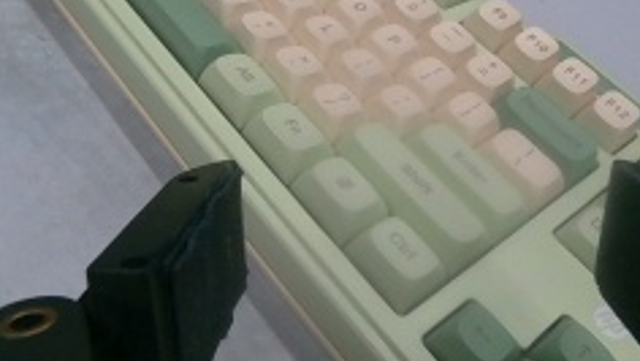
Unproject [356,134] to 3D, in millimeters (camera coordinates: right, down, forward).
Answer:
(11, -13, 170)

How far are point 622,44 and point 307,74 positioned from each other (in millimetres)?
211

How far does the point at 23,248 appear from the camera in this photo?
159 millimetres

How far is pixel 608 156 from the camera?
19.4cm

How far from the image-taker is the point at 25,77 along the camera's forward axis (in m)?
0.197

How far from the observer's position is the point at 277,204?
0.159 metres

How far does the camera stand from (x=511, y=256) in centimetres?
16.1

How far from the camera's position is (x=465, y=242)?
0.153m

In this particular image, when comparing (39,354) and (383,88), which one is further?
(383,88)

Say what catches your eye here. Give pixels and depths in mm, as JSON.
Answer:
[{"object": "keyboard", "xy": [372, 118], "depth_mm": 183}]

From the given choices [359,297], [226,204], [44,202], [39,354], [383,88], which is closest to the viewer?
[39,354]

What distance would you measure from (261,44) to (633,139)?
133 millimetres

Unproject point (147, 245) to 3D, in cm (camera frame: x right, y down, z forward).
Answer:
(-2.1, 0.8, 7.4)

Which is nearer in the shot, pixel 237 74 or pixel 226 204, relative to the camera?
pixel 226 204

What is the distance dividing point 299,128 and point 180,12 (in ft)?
0.191

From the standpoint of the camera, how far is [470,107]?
0.619 feet

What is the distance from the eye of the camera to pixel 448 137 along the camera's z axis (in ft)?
0.583

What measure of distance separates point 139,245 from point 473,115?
136 millimetres
